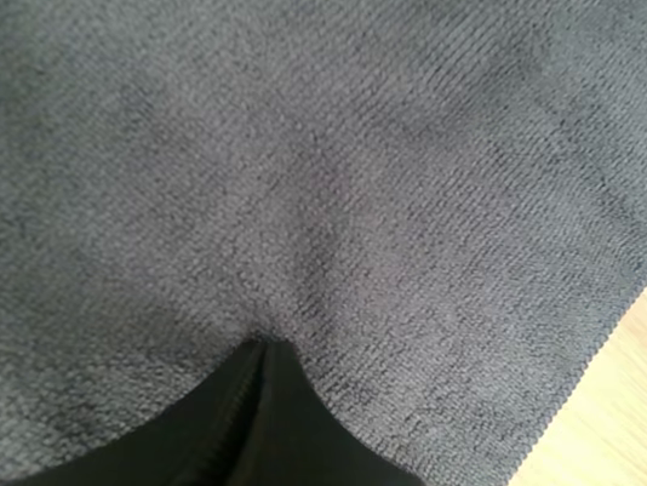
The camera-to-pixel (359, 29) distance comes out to 11.6 cm.
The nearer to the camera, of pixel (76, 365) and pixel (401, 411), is pixel (76, 365).
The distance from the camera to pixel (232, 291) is 11.4 cm.
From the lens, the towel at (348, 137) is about 12.1 cm away.
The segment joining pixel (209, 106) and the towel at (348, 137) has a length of 3.5 cm.
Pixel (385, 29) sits 11.9 cm from the camera.
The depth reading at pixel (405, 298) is 12.8 cm.
